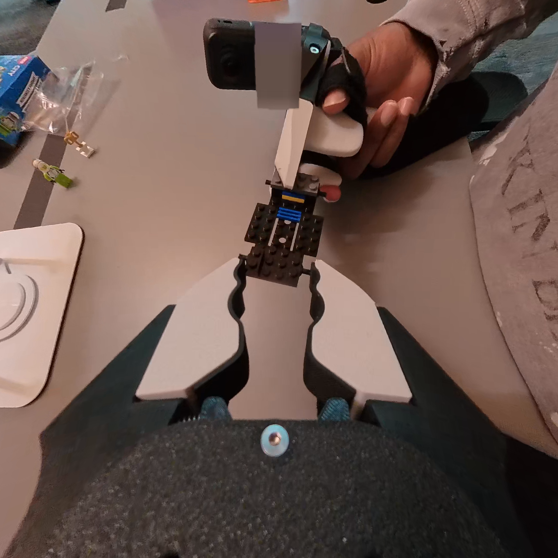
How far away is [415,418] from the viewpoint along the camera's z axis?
5.7cm

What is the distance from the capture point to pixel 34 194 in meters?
0.36

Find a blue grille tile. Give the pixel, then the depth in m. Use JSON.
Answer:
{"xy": [289, 214], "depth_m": 0.151}

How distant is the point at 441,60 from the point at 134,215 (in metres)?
0.36

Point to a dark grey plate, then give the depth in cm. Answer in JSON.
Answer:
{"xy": [305, 181], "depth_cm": 16.3}

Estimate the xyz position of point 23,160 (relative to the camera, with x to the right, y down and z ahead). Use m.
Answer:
(-0.421, -0.195, 0.387)

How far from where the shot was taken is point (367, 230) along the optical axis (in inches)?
10.07

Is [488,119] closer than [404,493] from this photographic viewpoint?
No

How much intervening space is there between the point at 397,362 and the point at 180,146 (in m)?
0.39

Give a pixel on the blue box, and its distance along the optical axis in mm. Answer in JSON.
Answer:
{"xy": [21, 96], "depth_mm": 389}

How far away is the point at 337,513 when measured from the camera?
0.131 feet

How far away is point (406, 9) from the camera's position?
7.27 inches

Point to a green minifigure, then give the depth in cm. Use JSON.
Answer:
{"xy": [53, 173], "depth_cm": 33.1}

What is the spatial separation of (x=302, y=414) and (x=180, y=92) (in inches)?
19.25

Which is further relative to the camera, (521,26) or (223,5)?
(223,5)

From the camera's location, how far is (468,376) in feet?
0.66

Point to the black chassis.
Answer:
[284,238]

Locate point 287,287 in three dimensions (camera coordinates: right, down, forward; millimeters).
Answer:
(9, 9, 251)

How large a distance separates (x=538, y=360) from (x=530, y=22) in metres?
0.28

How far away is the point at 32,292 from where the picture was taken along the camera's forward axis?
0.29 m

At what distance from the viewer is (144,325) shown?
26.4 centimetres

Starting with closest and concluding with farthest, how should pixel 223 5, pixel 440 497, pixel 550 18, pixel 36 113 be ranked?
1. pixel 440 497
2. pixel 36 113
3. pixel 223 5
4. pixel 550 18

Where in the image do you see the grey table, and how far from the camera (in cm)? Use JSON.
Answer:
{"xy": [169, 169], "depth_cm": 33.0}
